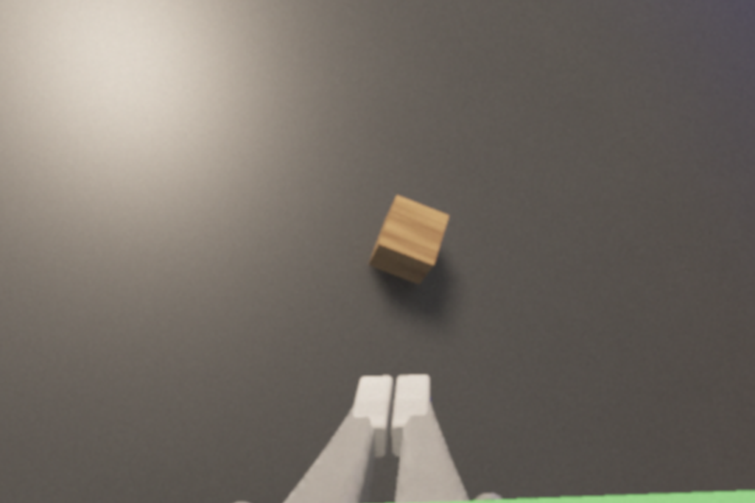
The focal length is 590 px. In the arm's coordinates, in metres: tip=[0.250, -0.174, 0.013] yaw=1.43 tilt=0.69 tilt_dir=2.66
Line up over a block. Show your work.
Block: at (408, 240)
Spot straight below the gripper: (349, 429)
Gap right in the picture: about 0.016 m
Gap up in the picture: about 0.064 m
Picture right, in the arm's axes = (cos(yaw), sin(yaw)) = (cos(1.43), sin(1.43)) = (0.140, 0.990)
Picture up, in the arm's axes = (-sin(yaw), cos(yaw)) = (-0.990, 0.140)
Move = gap right * picture right + gap up * picture up = 0.016 * (0.140, 0.990) + 0.064 * (-0.990, 0.140) = (-0.061, 0.025) m
New position = tip + move = (0.250, -0.174) + (-0.061, 0.025) = (0.189, -0.149) m
Length of the move = sqrt((-0.061)^2 + 0.025^2) = 0.066 m
Lined up before moving (within 0.02 m)? 0.066 >= 0.02, so no
